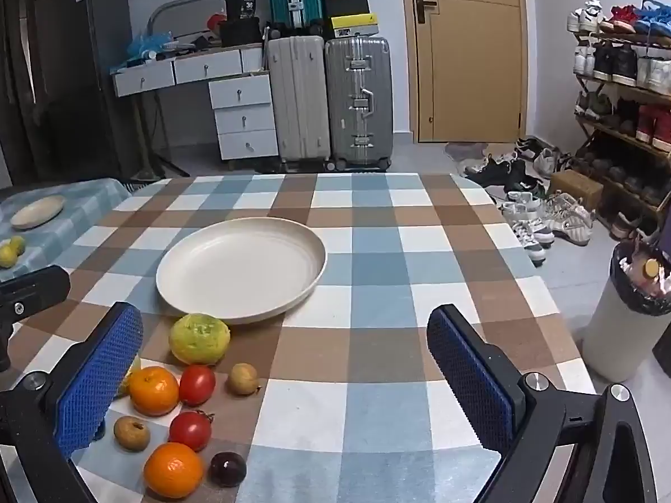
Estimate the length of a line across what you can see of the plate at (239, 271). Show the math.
Actual size ≈ 19.4 cm
Opposite edges: (157, 283), (326, 259)
Apparent size = √((326 − 157)² + (283 − 259)²) = 171 px
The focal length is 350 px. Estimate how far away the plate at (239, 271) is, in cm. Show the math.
Distance from the camera = focal length × actual size ÷ apparent size = 350 × 19.4 ÷ 171 = 39.7 cm
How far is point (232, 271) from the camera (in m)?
0.409
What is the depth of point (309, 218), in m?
0.521
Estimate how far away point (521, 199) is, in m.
1.135
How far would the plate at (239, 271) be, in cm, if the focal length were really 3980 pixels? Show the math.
Distance from the camera = focal length × actual size ÷ apparent size = 3980 × 19.4 ÷ 171 = 451.5 cm
